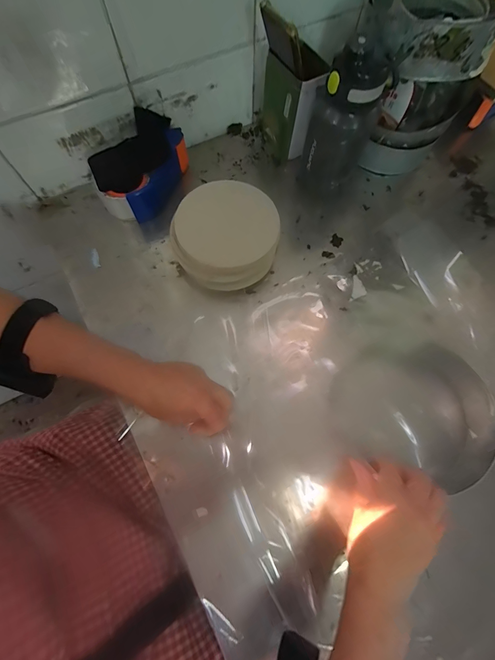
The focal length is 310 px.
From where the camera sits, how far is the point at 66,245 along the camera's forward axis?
1.668 ft

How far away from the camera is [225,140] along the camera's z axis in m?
0.568

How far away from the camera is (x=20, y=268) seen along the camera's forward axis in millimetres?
624

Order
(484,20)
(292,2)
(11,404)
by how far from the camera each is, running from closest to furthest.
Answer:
(484,20), (292,2), (11,404)

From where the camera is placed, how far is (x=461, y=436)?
38.5cm

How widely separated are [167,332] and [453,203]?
1.715ft

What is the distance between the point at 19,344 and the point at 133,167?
1.016 feet

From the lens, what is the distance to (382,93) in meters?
0.399

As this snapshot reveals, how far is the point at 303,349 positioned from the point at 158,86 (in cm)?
43.4

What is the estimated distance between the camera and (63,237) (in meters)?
0.511

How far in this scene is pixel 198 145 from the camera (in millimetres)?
559

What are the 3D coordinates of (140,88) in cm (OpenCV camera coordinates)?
(-15.0, -33.9, 43.9)

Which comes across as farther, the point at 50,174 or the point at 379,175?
the point at 379,175

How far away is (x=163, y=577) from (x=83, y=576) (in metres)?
0.104

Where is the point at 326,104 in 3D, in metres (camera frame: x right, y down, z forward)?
(0.105, -0.300, 0.416)

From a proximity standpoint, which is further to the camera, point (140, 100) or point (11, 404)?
point (11, 404)

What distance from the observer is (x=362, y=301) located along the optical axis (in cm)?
46.9

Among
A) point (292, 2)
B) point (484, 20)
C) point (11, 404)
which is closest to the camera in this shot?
point (484, 20)

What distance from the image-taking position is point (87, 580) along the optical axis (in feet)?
0.979

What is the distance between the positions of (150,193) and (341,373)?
0.403 metres

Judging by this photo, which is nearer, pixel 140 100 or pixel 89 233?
pixel 140 100

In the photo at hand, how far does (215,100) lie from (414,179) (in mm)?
367

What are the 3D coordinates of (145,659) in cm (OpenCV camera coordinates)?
(-10.3, 33.0, 31.4)
